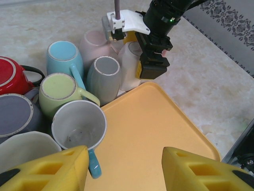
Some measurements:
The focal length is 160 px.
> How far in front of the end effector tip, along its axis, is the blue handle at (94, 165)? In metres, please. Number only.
0.092
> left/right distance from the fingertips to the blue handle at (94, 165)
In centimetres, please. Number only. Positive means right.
-4.5
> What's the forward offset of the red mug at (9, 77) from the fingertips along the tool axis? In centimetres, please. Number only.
18.6
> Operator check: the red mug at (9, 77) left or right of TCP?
left
